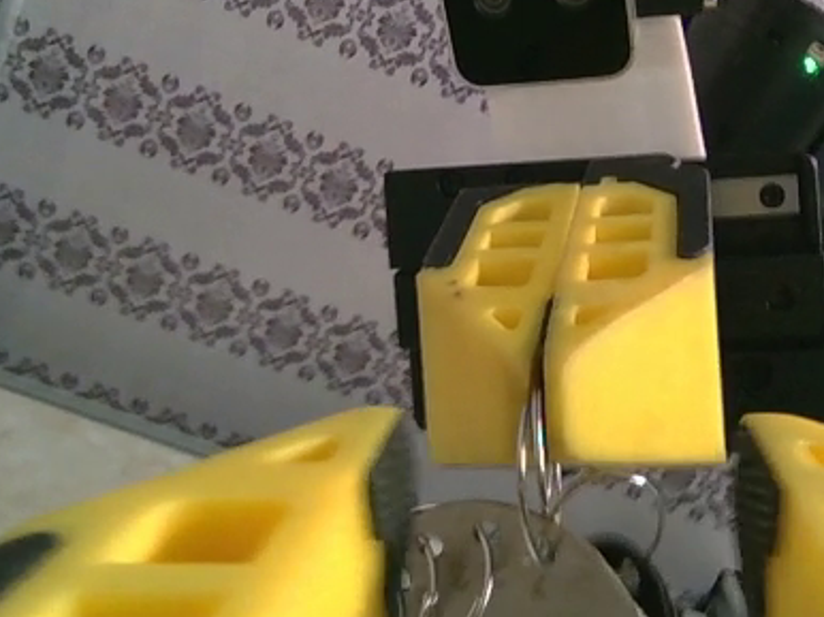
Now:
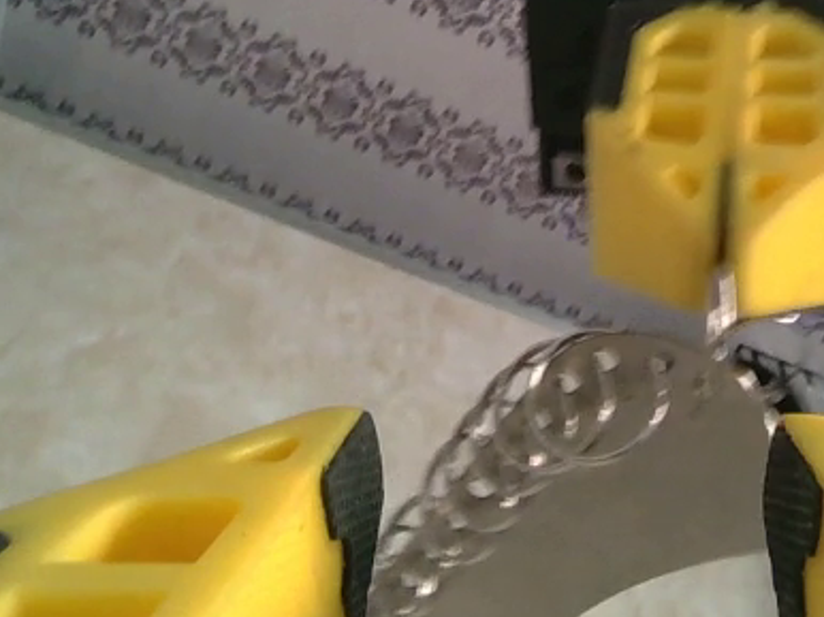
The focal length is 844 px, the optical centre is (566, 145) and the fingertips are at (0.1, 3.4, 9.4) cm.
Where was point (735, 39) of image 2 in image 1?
[573, 206]
